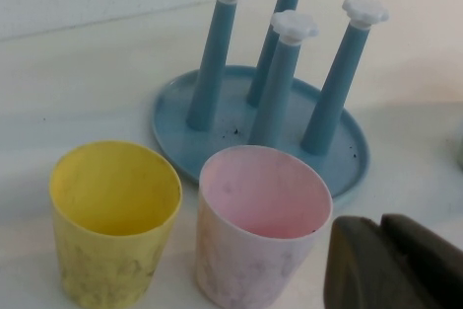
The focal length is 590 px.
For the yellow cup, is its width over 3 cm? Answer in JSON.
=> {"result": true}
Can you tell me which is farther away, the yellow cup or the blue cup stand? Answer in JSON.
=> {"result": "blue cup stand"}
